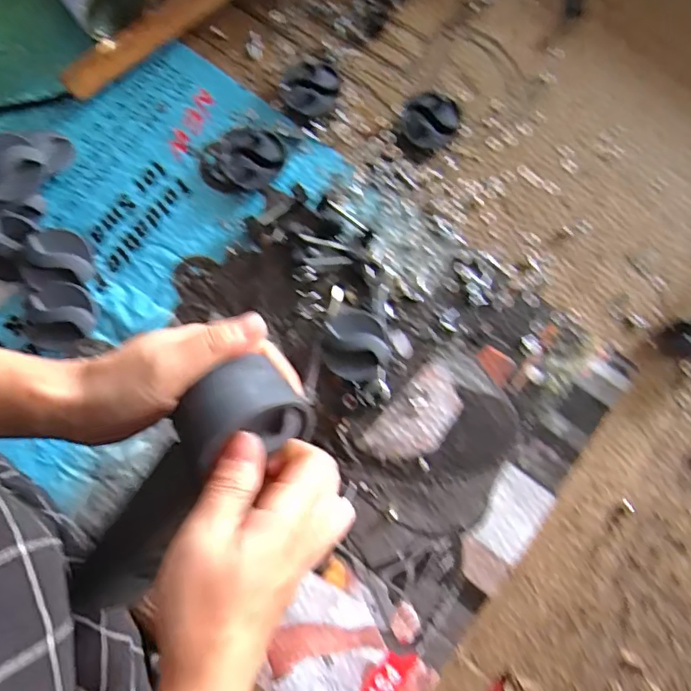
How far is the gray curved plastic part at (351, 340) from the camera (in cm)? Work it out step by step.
Endpoints: (354, 308), (354, 383)
Actual size: about 6.1 cm
Apparent size = 383 - 308 = 75 px
Focal length: about 550 px
Depth = focal length * actual size / apparent size = 550 * 6.1 / 75 = 44.7 cm
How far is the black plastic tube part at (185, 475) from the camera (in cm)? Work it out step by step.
Endpoints: (69, 590), (285, 378)
Actual size: about 16.3 cm
Apparent size = sqrt((285 - 69)^2 + (590 - 378)^2) = 303 px
Depth = focal length * actual size / apparent size = 550 * 16.3 / 303 = 29.6 cm
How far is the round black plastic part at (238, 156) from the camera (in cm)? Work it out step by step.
Endpoints: (200, 159), (286, 159)
Actual size: about 7.7 cm
Apparent size = 286 - 200 = 86 px
Depth = focal length * actual size / apparent size = 550 * 7.7 / 86 = 49.2 cm
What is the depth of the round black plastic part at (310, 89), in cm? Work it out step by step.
Endpoints: (278, 90), (340, 89)
Actual size: about 5.7 cm
Apparent size = sqrt((340 - 278)^2 + (90 - 89)^2) = 62 px
Depth = focal length * actual size / apparent size = 550 * 5.7 / 62 = 50.6 cm
